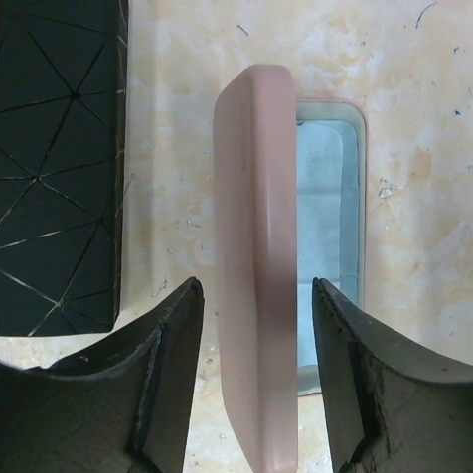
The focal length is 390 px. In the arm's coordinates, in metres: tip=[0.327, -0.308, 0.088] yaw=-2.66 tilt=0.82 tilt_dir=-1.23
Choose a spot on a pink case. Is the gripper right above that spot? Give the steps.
Pink case: at (255, 268)
Spot straight below the gripper: (257, 289)
Error right in the picture ≈ -0.002 m
Error up in the picture ≈ 0.010 m
Picture right, in the arm's axes = (cos(yaw), sin(yaw)) = (cos(-2.66), sin(-2.66)) = (-0.886, -0.463)
Picture up, in the arm's axes = (-sin(yaw), cos(yaw)) = (0.463, -0.886)
Move = error right × picture right + error up × picture up = -0.002 × (-0.886, -0.463) + 0.010 × (0.463, -0.886) = (0.006, -0.008) m
Goal = tip + move = (0.327, -0.308) + (0.006, -0.008) = (0.333, -0.316) m
Length of the move = √(0.006² + (-0.008)²) = 0.010 m
Lined up (within 0.02 m)? 0.010 < 0.02, so yes
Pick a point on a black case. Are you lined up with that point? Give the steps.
Black case: at (52, 169)
Spot straight below the gripper: (257, 289)
Error right in the picture ≈ -0.084 m
Error up in the picture ≈ 0.048 m
Picture right, in the arm's axes = (cos(yaw), sin(yaw)) = (cos(-2.66), sin(-2.66)) = (-0.886, -0.463)
Picture up, in the arm's axes = (-sin(yaw), cos(yaw)) = (0.463, -0.886)
Move = error right × picture right + error up × picture up = -0.084 × (-0.886, -0.463) + 0.048 × (0.463, -0.886) = (0.097, -0.004) m
Goal = tip + move = (0.327, -0.308) + (0.097, -0.004) = (0.424, -0.312) m
Length of the move = √(0.097² + (-0.004)²) = 0.097 m
Lined up (within 0.02 m)? 0.097 ≥ 0.02, so no
